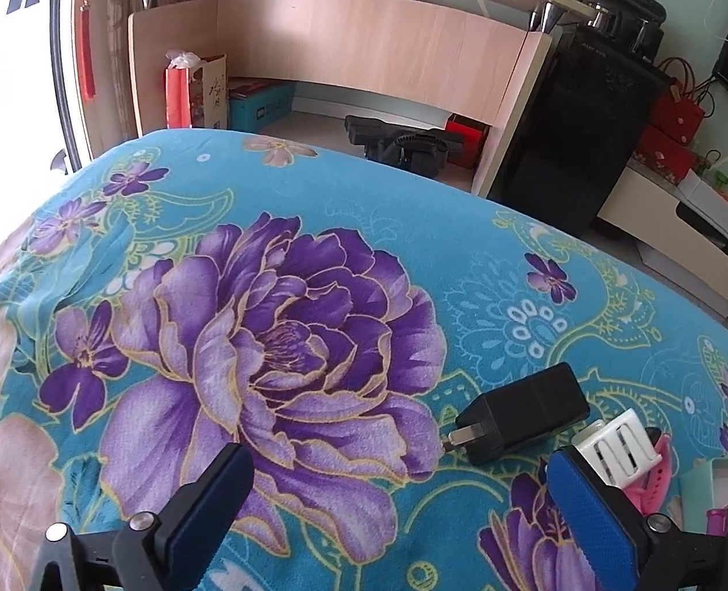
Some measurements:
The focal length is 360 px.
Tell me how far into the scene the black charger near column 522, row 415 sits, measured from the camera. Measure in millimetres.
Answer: 129 millimetres
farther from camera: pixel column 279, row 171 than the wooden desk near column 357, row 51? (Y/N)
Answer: N
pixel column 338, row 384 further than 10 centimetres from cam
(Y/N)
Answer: Y
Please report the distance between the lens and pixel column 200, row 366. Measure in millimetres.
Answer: 162 millimetres
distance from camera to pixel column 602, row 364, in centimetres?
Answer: 19.3 centimetres
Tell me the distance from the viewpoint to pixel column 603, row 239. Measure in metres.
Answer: 1.156 metres
